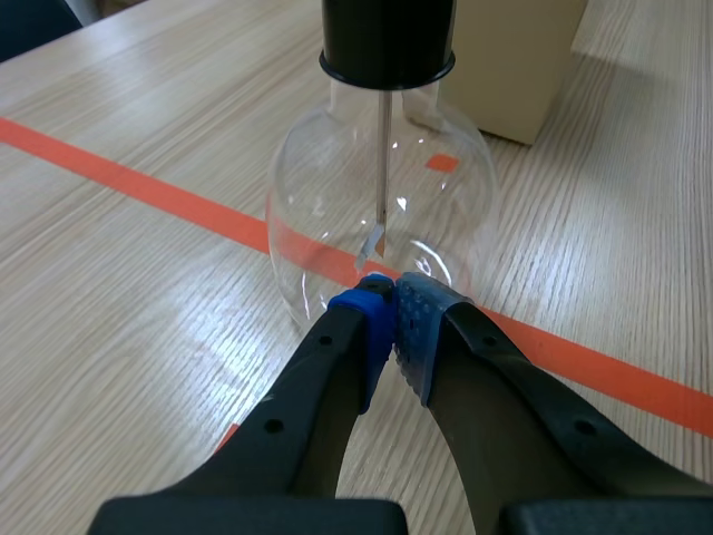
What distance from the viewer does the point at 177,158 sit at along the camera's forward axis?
286 millimetres

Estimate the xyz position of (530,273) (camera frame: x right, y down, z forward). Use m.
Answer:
(0.089, -0.001, 0.227)

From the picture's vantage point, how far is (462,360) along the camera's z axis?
0.331 feet

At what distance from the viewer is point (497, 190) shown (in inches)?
10.62

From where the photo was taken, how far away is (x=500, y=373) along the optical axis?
8.8 cm

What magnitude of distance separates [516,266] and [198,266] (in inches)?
6.54

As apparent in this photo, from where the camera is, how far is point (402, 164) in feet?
0.46

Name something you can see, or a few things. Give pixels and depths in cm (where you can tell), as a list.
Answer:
- rod (383, 146): 12.9 cm
- small leaf (372, 239)

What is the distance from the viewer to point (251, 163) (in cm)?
28.3

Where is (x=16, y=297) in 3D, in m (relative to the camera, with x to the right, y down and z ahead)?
(-0.170, 0.010, 0.213)

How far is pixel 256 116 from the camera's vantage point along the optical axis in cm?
31.9

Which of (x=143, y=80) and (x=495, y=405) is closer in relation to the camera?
(x=495, y=405)

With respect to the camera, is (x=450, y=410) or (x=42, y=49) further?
(x=42, y=49)

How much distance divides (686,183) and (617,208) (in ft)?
0.20

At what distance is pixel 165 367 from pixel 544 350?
0.554ft

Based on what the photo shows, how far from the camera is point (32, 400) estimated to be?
0.590ft

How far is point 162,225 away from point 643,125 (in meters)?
0.34
